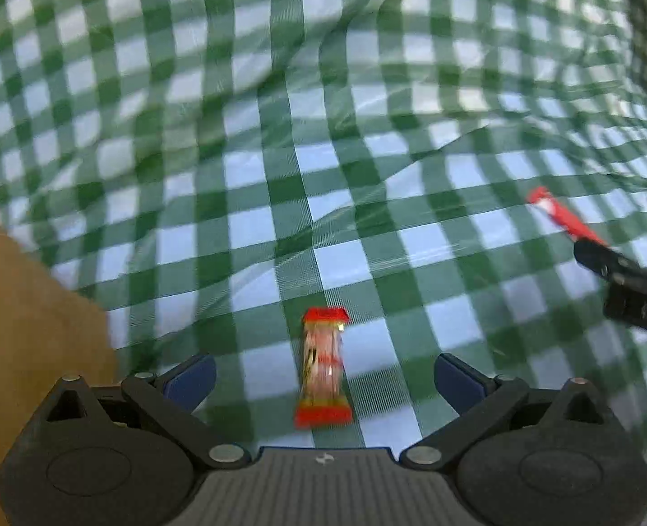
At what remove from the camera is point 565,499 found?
35mm

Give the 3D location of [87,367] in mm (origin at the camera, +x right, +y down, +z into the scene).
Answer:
(-148, 64, 164)

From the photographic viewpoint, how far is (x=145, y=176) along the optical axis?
25.6 cm

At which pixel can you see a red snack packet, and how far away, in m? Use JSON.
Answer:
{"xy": [562, 213], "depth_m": 0.232}

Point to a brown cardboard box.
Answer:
(25, 333)

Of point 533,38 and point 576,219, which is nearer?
point 576,219

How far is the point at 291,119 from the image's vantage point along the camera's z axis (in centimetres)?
27.3

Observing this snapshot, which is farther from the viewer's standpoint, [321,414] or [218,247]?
[218,247]

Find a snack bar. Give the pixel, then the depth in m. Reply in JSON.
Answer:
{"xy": [324, 366], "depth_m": 0.184}

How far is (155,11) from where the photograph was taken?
0.21m

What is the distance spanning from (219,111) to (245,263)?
0.14 m

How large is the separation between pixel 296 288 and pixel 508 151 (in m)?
0.23

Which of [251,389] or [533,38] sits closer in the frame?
[251,389]

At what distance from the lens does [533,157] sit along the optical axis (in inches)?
10.31

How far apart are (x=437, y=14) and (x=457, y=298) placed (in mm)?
285

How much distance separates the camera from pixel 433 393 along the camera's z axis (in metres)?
0.18

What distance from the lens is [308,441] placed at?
0.555 ft

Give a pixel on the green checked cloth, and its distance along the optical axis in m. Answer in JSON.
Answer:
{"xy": [291, 152], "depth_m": 0.271}

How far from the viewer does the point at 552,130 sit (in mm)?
281

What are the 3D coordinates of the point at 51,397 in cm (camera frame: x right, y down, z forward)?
(-7.8, 3.7, 6.6)

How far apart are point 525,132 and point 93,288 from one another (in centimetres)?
42.1
